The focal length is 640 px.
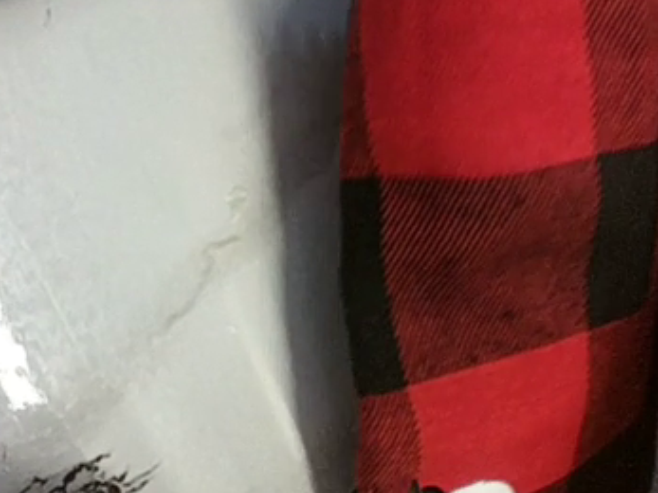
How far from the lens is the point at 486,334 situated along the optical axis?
106 millimetres

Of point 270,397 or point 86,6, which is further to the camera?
point 270,397

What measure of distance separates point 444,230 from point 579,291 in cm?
2.7

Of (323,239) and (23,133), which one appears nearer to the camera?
(23,133)

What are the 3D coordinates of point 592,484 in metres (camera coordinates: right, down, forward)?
(0.056, 0.051, 0.123)

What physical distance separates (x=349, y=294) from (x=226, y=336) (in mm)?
26

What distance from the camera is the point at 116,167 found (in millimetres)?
109

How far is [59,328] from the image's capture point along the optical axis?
0.102m

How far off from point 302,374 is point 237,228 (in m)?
0.033

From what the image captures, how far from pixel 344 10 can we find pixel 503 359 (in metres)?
0.085

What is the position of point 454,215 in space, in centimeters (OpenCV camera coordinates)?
(2.0, -0.5, 9.9)

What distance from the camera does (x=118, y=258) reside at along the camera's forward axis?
0.109m

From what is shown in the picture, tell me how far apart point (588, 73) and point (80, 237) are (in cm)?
8.7

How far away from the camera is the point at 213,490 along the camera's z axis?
11.8 cm

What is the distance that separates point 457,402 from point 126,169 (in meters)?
0.072

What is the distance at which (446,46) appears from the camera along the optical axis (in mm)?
90

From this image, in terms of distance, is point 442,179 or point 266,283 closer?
point 442,179

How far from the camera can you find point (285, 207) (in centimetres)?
13.0

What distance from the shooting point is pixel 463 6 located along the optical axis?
86 mm

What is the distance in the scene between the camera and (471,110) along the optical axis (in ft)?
0.301

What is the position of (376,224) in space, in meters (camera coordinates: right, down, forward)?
(0.008, -0.004, 0.107)
